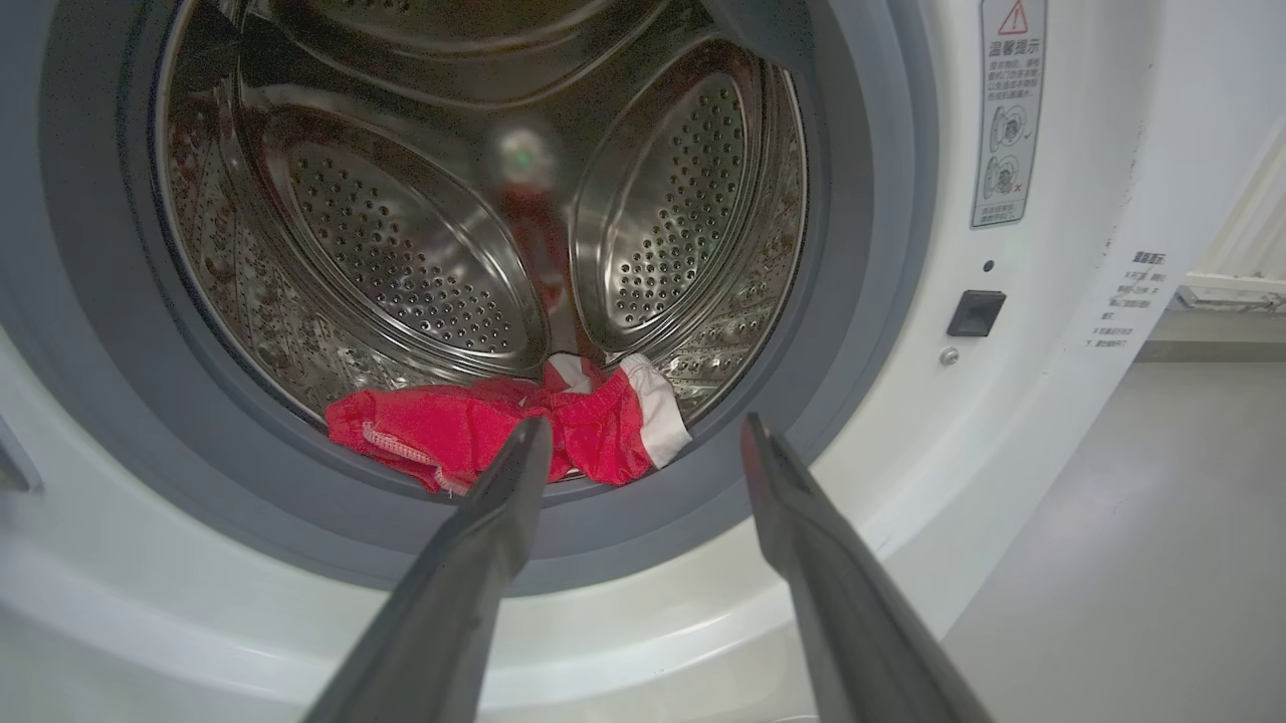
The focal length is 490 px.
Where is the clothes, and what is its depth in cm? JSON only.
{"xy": [452, 437], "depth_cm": 27.7}
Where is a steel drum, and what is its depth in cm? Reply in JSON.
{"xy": [422, 241], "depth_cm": 49.5}
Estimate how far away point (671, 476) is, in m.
0.28
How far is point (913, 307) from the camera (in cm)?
21.3
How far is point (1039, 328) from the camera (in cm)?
21.8
